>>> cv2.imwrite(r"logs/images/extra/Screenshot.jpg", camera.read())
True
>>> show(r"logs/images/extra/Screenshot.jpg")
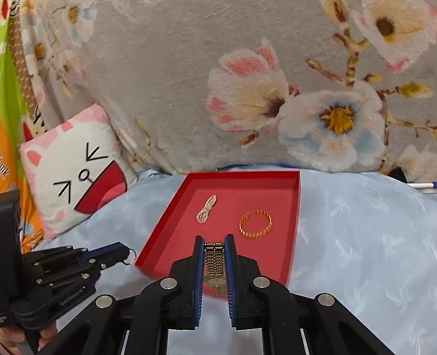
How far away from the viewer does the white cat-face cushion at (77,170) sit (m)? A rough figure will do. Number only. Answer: 0.51
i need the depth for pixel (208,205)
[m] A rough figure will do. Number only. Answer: 0.42
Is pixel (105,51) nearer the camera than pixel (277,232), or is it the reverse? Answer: pixel (277,232)
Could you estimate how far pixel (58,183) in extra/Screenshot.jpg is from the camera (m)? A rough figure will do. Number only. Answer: 0.48
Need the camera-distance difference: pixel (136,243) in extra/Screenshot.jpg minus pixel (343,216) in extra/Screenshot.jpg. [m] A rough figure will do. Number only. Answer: 0.10
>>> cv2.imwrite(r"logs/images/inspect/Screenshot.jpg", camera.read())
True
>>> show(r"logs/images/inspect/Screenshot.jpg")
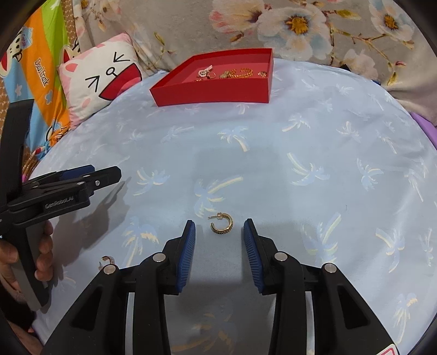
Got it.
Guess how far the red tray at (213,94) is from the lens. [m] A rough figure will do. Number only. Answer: 0.27
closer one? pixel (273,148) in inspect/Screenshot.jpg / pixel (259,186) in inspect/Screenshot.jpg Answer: pixel (259,186) in inspect/Screenshot.jpg
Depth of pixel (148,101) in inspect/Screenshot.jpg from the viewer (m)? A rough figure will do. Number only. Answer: 0.37
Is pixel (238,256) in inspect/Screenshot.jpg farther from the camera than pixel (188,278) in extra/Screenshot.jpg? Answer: yep
